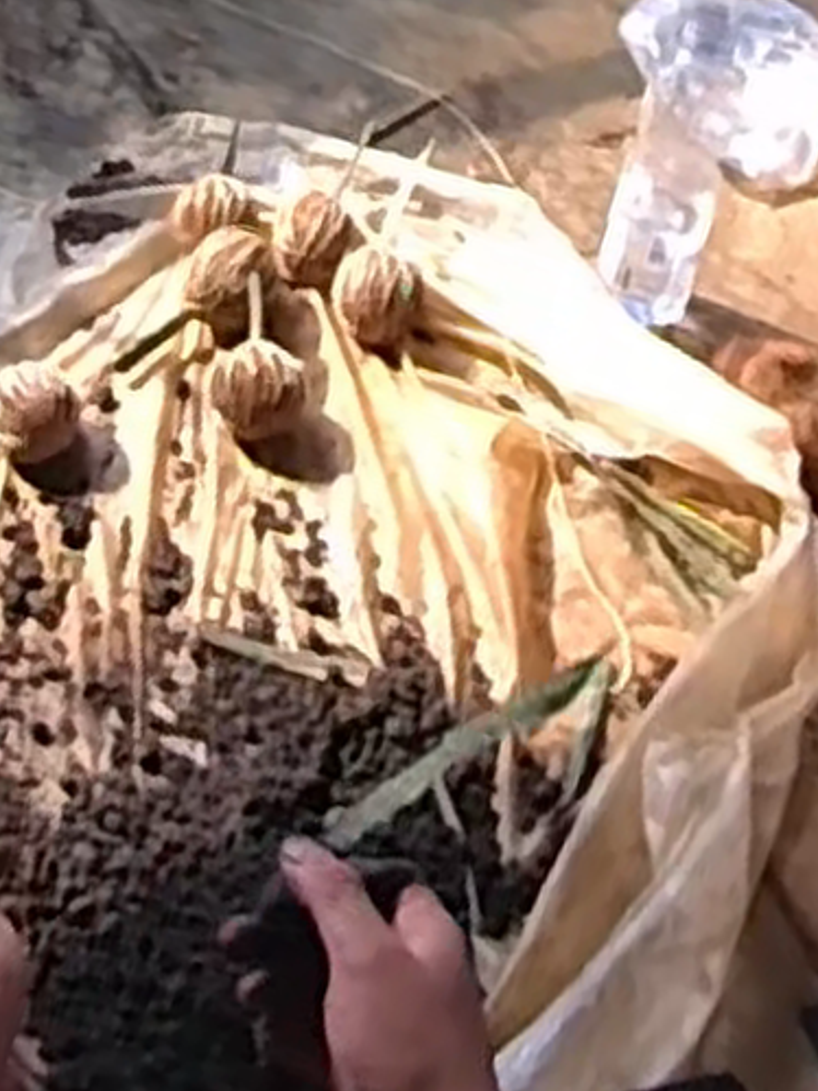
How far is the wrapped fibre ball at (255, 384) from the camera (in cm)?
112.2
